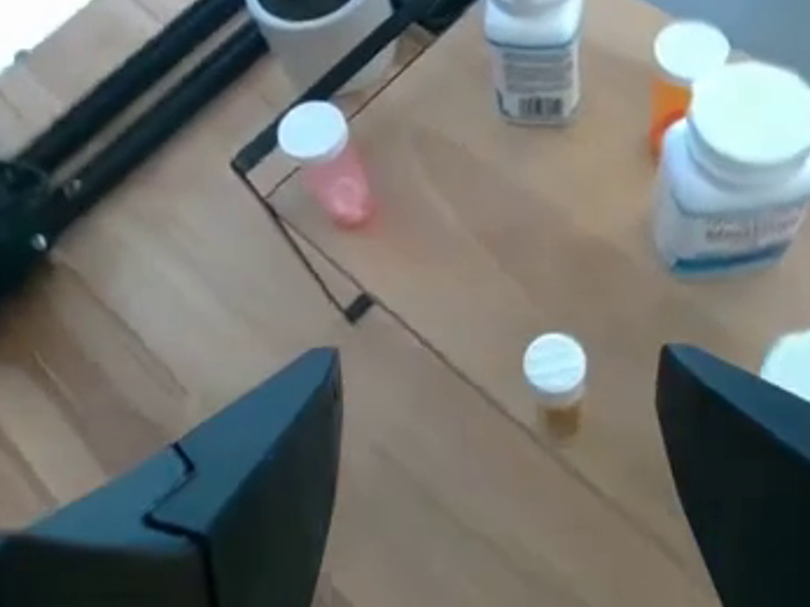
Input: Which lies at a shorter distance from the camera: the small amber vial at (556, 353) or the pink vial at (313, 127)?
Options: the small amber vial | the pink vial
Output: the small amber vial
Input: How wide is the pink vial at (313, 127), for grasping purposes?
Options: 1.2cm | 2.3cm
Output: 2.3cm
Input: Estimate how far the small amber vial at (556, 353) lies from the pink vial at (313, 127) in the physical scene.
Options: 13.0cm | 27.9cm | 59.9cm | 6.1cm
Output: 13.0cm
